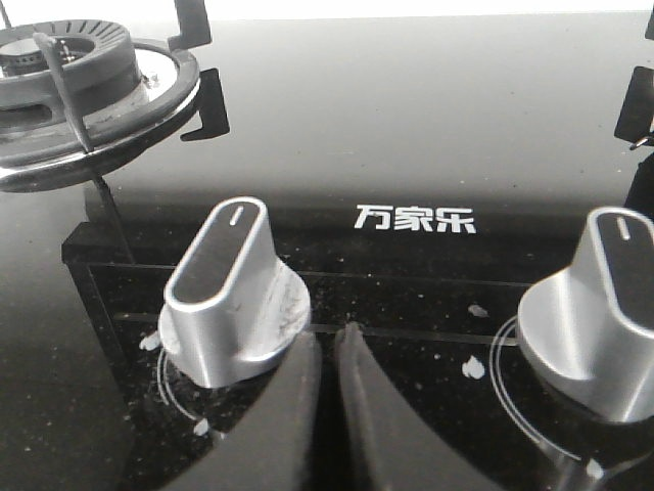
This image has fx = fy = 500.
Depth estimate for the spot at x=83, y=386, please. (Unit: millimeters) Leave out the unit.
154

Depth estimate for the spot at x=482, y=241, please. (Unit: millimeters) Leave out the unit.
195

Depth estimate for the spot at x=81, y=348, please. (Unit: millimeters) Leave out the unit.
166

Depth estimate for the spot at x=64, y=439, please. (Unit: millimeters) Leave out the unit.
140

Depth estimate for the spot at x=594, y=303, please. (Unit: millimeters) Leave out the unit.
121

